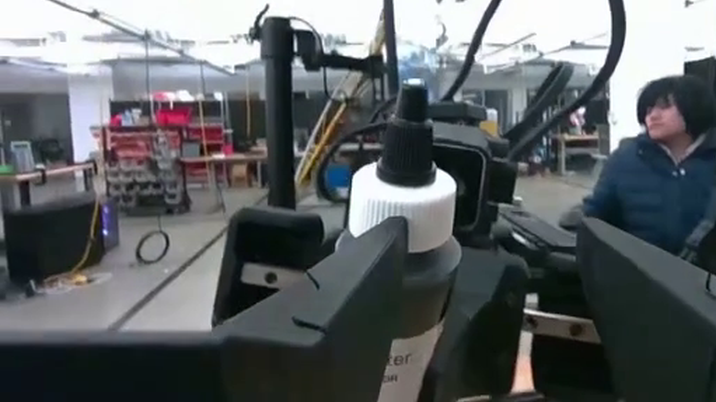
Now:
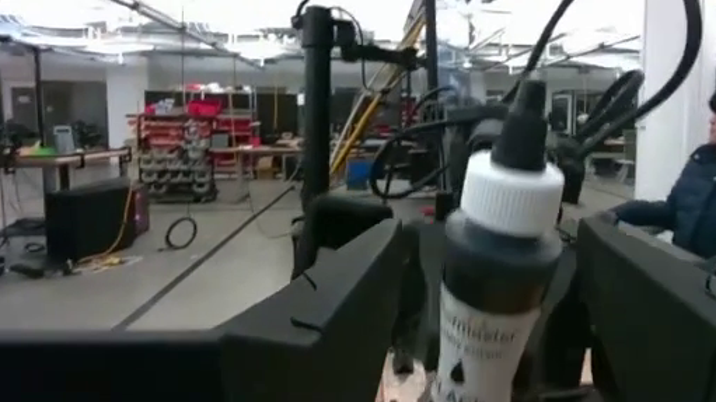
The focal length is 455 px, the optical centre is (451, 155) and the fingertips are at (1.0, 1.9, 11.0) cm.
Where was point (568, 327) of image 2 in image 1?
[495, 332]
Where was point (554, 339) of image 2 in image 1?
[478, 348]
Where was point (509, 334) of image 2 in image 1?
[404, 356]
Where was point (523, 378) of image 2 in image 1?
[430, 397]
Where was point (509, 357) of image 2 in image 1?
[407, 379]
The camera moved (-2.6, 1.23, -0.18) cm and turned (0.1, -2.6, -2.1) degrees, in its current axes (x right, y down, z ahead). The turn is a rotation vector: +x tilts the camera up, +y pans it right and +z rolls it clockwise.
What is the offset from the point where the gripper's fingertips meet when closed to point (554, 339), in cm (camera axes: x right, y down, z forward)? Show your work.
Match in image 1: (478, 348)
Lens distortion: small
With the camera's turn undone = (478, 348) rotated by (-0.1, 2.6, 2.1) degrees = (492, 351)
Disparity in x = 492 - 554 = -62 px
Pixels from centre = 492 - 451 = 41 px
Depth = (focal length · move right - pixels from centre · move ahead) / disparity = (455 · (-2.6) - 41 · (-0.18)) / (-62) = (-1183 - (-7.38)) / (-62) = -1175.62 / (-62) = 19.0 cm
Right of the camera = (x - centre x) · depth / focal length = (554 - 451) · 19.0 / 455 = 4.3 cm
Down from the camera = (y - centre y) · depth / focal length = (339 - 155) · 19.0 / 455 = 7.7 cm
Offset = (right, down, depth) - fingertips = (4.3, 7.7, 19.0) - (1.0, 1.9, 11.0) = (3.3, 5.8, 8.0) cm
Would closing now pinch that exact spot? no
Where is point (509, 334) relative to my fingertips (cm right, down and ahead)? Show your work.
Match in image 1: (404, 356)
Lens distortion: small
With the camera's turn undone = (404, 356) rotated by (-0.1, 2.6, 2.1) degrees = (417, 355)
Disparity in x = 417 - 509 = -92 px
Pixels from centre = 417 - 451 = -34 px
Depth = (focal length · move right - pixels from centre · move ahead) / disparity = (455 · (-2.6) - (-34) · (-0.18)) / (-92) = (-1183 - 6.12) / (-92) = -1189.12 / (-92) = 12.9 cm
Right of the camera = (x - centre x) · depth / focal length = (509 - 451) · 12.9 / 455 = 1.6 cm
Down from the camera = (y - centre y) · depth / focal length = (334 - 155) · 12.9 / 455 = 5.1 cm
Offset = (right, down, depth) - fingertips = (1.6, 5.1, 12.9) - (1.0, 1.9, 11.0) = (0.6, 3.2, 1.9) cm
Would closing now pinch that exact spot? no
